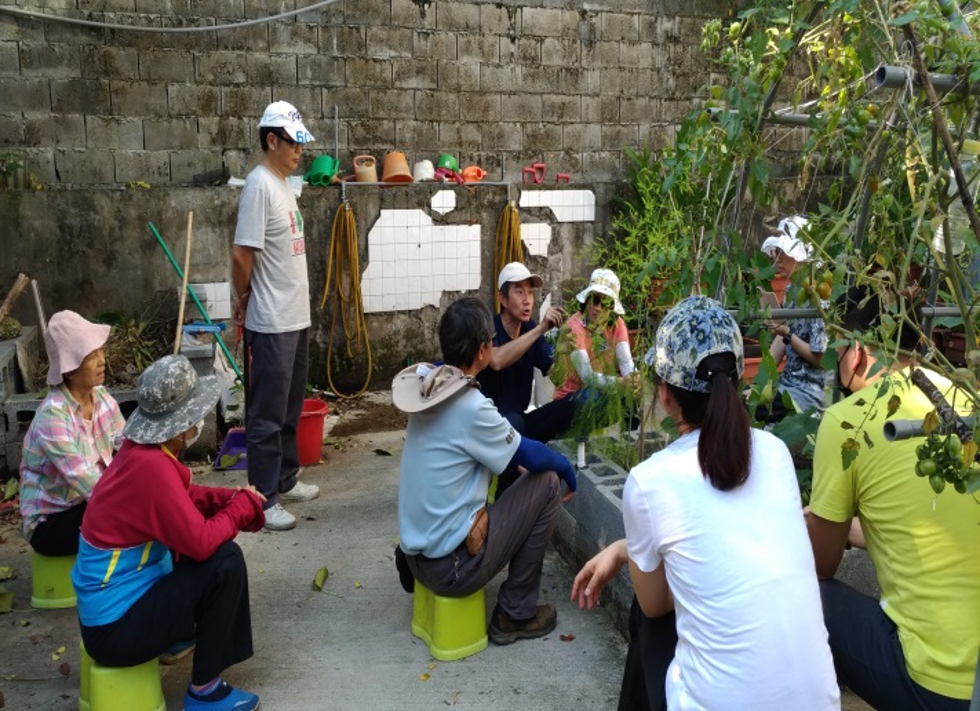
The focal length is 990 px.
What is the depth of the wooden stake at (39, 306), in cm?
598.0
